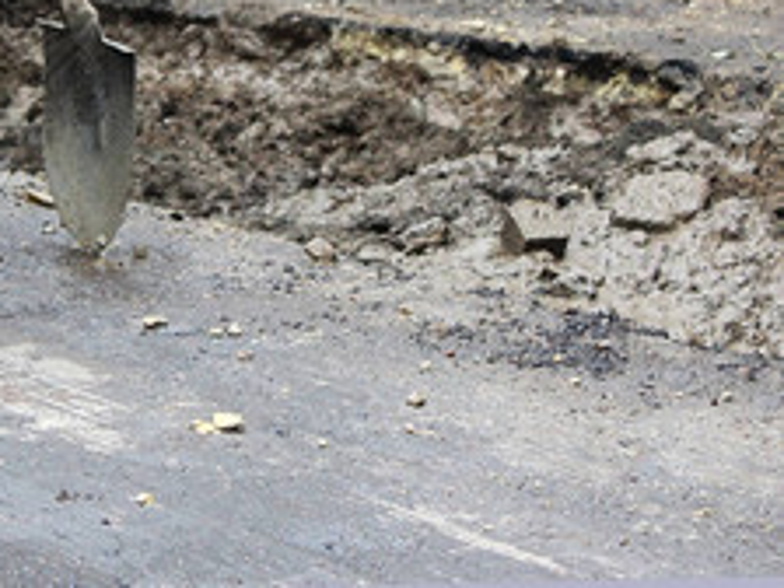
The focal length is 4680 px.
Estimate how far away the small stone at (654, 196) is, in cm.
796.5
